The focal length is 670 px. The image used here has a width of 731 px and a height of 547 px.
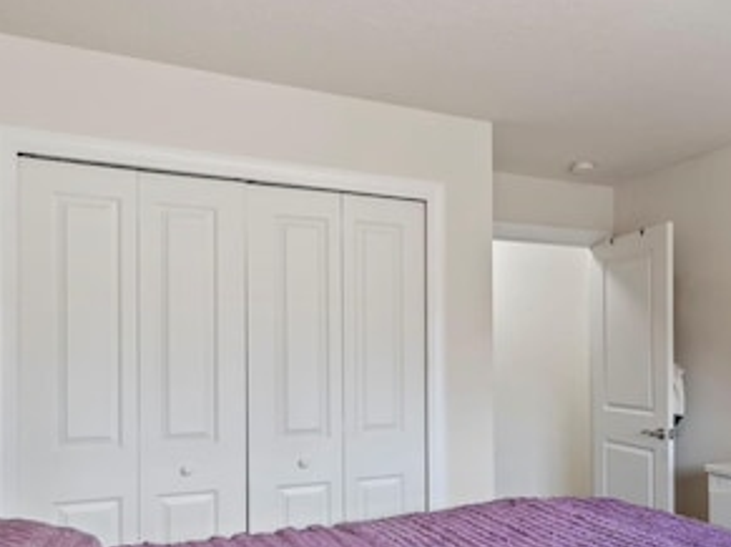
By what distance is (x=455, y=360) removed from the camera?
3.03 m

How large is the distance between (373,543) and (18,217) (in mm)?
1729

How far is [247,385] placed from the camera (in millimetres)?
2796

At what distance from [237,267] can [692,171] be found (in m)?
2.44

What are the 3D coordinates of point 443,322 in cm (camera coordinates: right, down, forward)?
(37, 23, 302)

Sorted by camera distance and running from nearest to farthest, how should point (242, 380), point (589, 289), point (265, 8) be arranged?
1. point (265, 8)
2. point (242, 380)
3. point (589, 289)

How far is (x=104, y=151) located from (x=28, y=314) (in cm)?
63

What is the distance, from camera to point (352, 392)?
9.51ft

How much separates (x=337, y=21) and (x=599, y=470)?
279cm

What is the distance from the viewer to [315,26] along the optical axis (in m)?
2.44

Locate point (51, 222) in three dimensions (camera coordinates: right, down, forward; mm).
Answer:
(-1049, -149, 2691)

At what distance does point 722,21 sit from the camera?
211cm

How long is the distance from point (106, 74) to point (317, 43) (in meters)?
0.79

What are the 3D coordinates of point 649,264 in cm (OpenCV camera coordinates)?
(151, -5, 334)

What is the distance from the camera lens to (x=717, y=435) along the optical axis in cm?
313

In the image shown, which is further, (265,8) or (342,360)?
(342,360)

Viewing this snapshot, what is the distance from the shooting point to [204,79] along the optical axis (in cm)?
288

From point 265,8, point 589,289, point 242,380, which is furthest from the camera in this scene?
point 589,289

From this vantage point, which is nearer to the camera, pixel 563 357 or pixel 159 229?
pixel 159 229

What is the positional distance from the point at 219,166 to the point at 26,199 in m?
0.64

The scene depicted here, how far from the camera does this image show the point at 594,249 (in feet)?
12.7

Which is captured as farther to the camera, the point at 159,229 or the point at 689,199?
the point at 689,199

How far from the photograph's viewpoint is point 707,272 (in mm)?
3338
